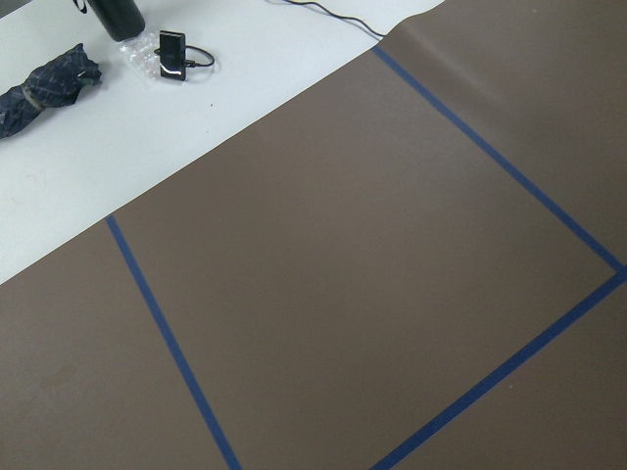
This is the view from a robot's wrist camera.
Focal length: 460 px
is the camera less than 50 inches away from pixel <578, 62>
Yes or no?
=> yes
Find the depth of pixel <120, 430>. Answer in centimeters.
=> 44.5 centimeters
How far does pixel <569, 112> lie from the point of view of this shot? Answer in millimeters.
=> 523 millimeters
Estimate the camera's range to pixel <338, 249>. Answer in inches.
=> 19.4 inches
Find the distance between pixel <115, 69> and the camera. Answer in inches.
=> 32.0 inches
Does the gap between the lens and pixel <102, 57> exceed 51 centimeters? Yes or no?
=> yes
